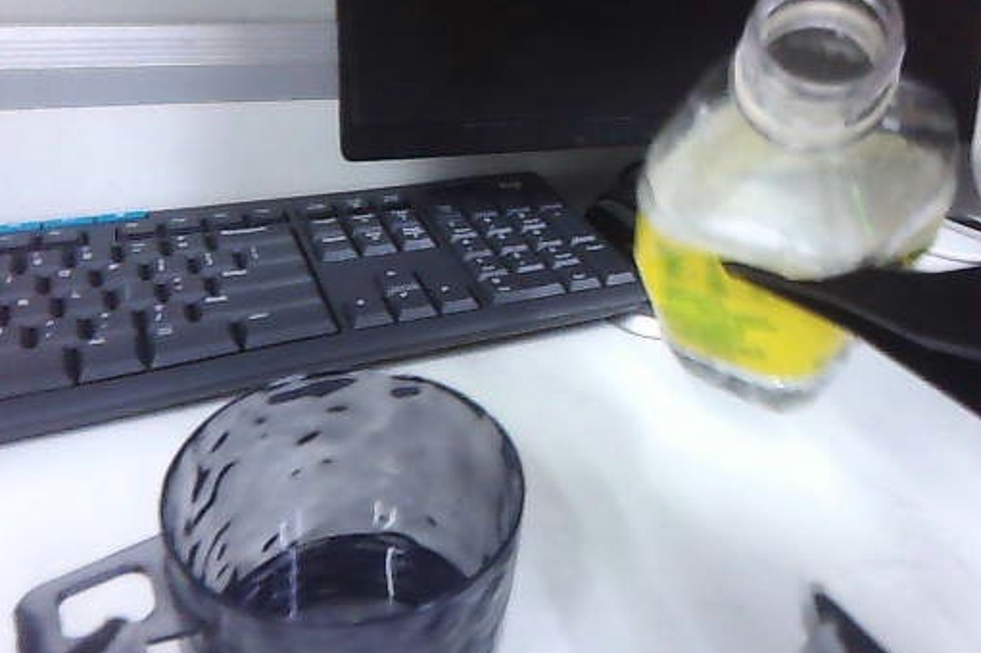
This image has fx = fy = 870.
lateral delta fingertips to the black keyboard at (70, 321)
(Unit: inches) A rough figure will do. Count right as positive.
-7

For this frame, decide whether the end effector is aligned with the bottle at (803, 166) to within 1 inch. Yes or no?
No

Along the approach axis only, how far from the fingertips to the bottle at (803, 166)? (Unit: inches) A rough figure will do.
5

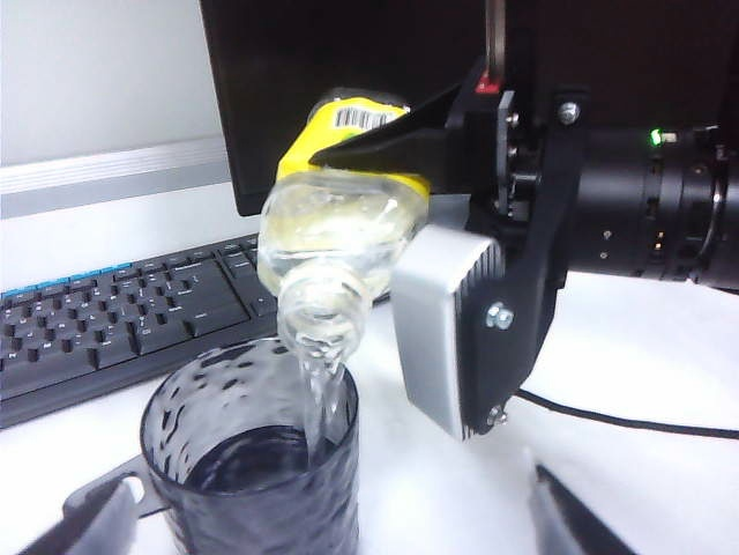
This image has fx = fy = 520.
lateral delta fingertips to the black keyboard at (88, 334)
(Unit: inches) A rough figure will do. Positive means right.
-7

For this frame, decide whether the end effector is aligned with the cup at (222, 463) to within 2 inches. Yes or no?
No

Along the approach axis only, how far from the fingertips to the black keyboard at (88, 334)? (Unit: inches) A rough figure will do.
9

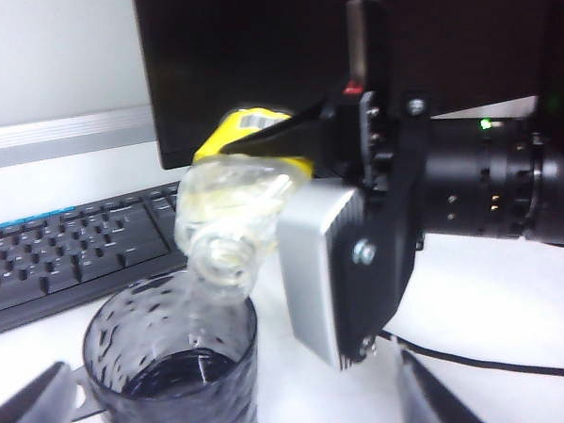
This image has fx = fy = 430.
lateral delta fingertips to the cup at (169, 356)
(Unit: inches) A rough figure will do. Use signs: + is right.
-2

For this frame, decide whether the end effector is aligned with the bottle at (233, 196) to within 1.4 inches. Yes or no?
Yes

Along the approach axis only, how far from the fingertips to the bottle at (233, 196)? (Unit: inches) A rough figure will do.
4

